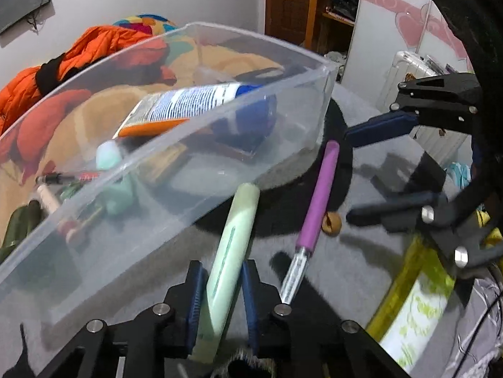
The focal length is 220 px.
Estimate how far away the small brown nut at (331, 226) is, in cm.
14.1
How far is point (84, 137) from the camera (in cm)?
18.2
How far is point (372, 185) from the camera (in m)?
0.154
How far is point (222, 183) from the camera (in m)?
0.131
